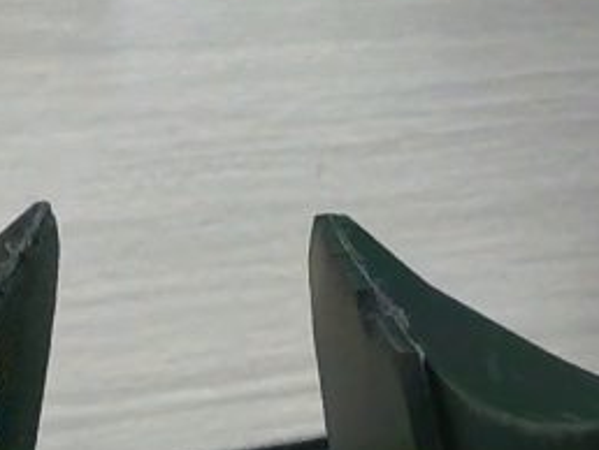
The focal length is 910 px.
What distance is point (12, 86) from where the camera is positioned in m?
0.267

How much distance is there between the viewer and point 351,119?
317 millimetres

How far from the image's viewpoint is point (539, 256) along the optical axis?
377 mm

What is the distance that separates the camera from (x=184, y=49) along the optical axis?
282 mm

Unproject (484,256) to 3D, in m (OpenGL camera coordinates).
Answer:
(0.071, -0.011, -0.366)

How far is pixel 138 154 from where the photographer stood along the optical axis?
0.293 meters

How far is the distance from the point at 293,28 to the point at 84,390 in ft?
0.482

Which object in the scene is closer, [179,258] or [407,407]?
[407,407]

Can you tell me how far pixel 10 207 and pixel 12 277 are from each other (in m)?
0.184

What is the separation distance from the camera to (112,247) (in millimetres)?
304

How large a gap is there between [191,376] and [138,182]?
8.2 cm

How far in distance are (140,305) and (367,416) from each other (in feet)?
0.730

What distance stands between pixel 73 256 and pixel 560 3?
192 mm

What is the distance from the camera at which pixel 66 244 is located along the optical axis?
0.297 m

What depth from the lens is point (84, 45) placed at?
27.0cm

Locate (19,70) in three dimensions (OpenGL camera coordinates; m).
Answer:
(-0.084, 0.046, -0.266)

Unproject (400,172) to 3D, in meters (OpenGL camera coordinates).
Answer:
(0.036, 0.019, -0.334)

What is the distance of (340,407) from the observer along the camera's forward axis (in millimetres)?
122

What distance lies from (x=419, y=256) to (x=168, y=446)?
11.8cm
